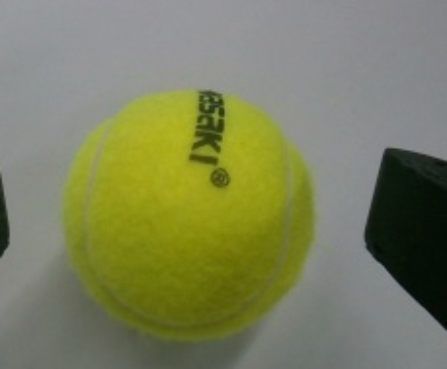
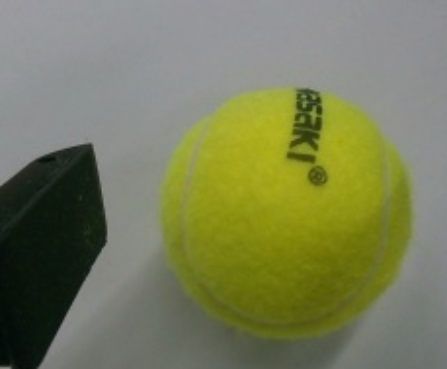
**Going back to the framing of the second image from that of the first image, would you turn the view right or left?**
left

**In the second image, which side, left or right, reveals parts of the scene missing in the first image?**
left

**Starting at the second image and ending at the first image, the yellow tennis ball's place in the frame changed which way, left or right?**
left

